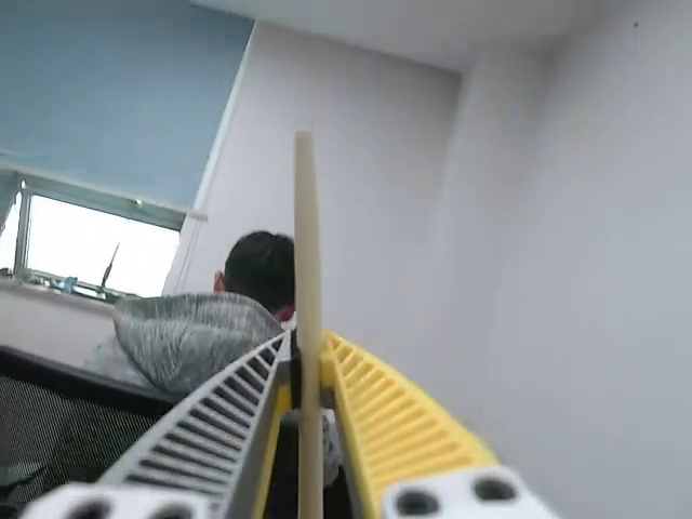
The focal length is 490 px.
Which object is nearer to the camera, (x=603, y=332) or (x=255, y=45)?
(x=603, y=332)

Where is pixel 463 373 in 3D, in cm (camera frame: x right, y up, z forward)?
(42.5, -39.6, 162.4)

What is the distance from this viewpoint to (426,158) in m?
2.030

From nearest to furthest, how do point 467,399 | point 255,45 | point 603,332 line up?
point 603,332
point 467,399
point 255,45

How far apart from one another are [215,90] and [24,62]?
0.859 m

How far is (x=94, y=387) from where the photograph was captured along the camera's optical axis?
1.833 feet

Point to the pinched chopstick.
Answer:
[308, 249]

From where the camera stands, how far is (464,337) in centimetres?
165.4

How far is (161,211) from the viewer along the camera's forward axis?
6.787 ft

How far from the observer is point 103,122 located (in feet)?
6.932

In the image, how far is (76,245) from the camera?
2.090 meters

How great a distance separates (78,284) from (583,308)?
6.126 feet

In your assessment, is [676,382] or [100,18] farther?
[100,18]

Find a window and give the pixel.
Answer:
(97, 242)

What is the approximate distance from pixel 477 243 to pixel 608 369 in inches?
29.17

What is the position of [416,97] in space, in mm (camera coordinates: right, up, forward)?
(351, 662, 2099)

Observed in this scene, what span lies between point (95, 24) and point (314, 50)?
39.09 inches

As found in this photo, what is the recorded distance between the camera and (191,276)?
1952 millimetres

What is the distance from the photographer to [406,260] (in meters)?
1.925
